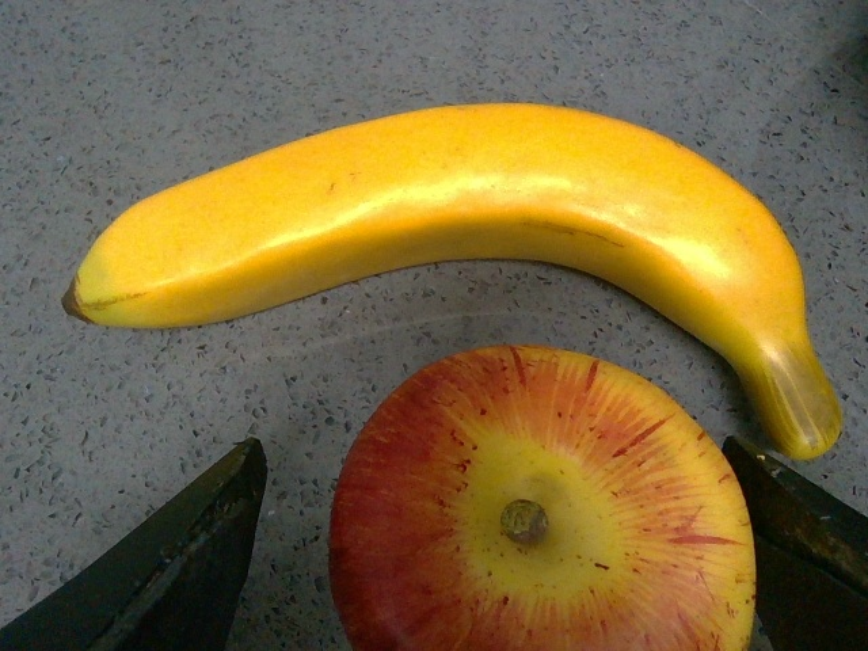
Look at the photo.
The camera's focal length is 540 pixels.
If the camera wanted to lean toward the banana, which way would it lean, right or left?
right
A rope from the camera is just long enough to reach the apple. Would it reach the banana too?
no
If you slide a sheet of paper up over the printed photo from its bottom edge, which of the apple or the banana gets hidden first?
the apple
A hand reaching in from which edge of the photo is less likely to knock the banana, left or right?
left
